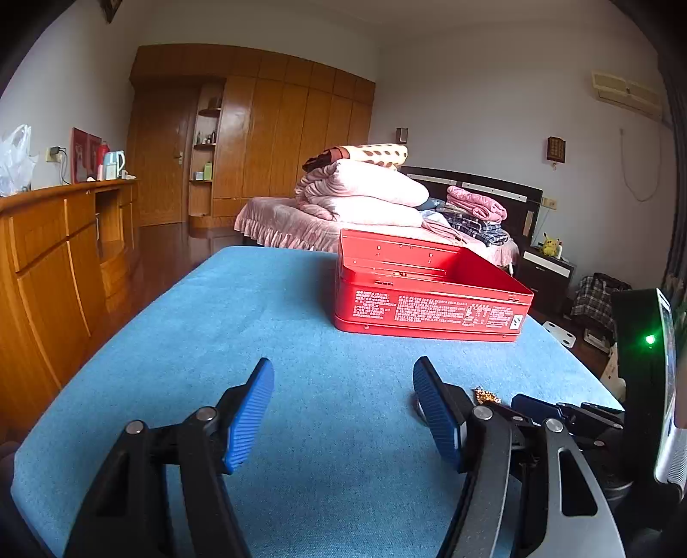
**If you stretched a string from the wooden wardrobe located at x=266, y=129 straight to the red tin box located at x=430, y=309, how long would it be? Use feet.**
Roughly 11.6 ft.

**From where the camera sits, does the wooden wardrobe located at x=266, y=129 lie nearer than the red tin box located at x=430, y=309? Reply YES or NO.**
NO.

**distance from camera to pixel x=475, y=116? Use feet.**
Depth: 7.3 ft.

